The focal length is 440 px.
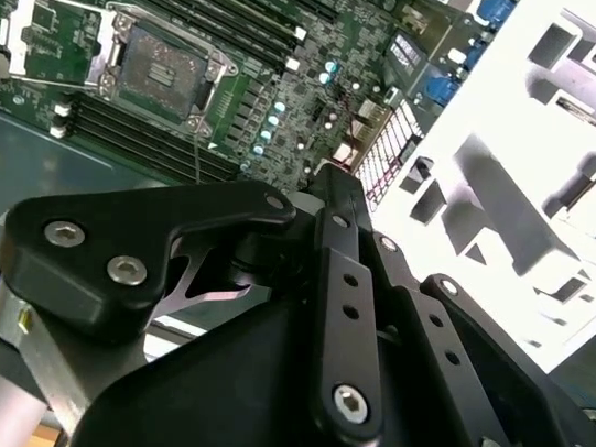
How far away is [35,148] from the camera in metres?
0.347

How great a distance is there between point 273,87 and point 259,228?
25.2 centimetres

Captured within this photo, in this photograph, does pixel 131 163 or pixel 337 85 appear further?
pixel 131 163

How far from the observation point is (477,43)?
207mm

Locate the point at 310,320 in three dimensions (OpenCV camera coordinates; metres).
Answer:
(0.002, 0.019, 0.084)

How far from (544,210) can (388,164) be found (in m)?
0.231

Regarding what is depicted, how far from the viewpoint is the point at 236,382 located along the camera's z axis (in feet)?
0.226

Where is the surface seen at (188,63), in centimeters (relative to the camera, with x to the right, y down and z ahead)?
(-8.2, -12.1, 32.8)

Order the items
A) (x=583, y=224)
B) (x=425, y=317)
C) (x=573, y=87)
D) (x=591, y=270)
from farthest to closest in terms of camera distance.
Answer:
1. (x=591, y=270)
2. (x=583, y=224)
3. (x=573, y=87)
4. (x=425, y=317)

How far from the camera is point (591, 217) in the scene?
383 mm

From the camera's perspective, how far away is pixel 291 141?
1.183 feet

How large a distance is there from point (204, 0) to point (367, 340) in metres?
0.298

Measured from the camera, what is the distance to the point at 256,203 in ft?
0.368

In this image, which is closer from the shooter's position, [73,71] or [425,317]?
[425,317]

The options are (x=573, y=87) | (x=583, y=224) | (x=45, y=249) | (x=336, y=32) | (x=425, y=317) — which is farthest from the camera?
(x=583, y=224)

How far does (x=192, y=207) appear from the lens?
0.325 feet

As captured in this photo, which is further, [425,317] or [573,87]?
[573,87]

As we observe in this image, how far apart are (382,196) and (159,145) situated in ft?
0.732

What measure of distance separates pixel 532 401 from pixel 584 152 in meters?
0.353

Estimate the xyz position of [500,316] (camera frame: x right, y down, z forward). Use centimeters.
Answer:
(22.4, 10.3, 47.7)

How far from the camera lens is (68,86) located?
1.126 feet

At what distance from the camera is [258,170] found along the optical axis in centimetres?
37.6

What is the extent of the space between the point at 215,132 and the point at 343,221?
259 millimetres
